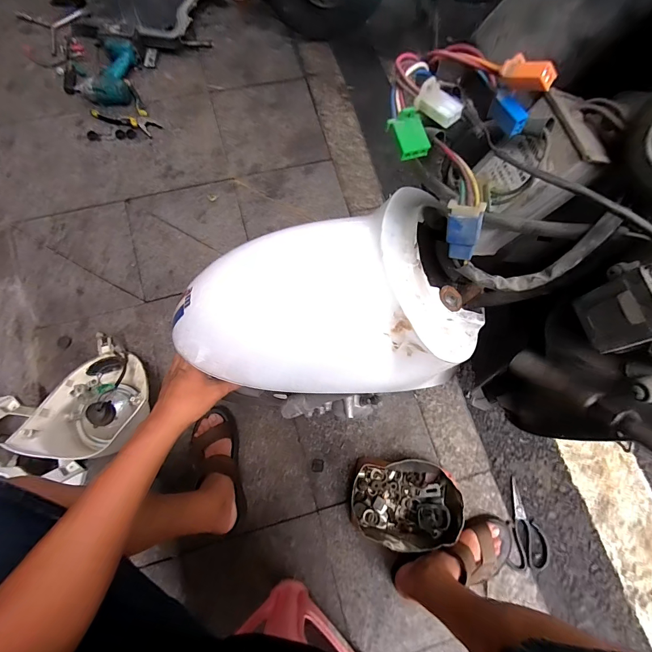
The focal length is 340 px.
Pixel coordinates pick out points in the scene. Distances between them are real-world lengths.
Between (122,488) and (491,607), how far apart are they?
1.655 feet

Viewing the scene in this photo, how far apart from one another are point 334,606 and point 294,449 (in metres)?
0.320

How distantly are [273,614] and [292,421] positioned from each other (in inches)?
14.20

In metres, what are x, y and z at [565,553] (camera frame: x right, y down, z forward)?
(0.515, 0.489, 0.716)

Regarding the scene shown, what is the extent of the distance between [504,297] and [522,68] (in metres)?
0.196

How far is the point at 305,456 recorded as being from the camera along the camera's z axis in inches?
30.35

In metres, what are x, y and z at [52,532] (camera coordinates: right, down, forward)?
(-0.256, 0.194, 0.308)

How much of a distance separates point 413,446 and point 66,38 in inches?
61.16

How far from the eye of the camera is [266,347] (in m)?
0.376

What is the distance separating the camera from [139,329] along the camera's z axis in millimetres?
848

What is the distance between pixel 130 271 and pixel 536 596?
3.943 feet

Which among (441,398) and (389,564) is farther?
(441,398)

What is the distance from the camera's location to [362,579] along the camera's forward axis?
0.695 metres

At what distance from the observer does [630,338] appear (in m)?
0.194

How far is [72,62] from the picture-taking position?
3.390 feet

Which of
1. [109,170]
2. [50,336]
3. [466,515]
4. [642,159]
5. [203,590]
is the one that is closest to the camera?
[642,159]

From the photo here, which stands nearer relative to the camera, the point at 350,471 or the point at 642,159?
the point at 642,159

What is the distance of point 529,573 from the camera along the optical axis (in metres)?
0.703

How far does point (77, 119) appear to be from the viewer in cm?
95.3

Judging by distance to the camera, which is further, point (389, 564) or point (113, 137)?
point (113, 137)

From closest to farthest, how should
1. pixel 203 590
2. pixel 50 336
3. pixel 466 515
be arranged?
1. pixel 203 590
2. pixel 466 515
3. pixel 50 336

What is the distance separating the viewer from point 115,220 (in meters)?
0.910

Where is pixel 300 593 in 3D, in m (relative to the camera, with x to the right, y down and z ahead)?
(-0.052, 0.536, 0.660)
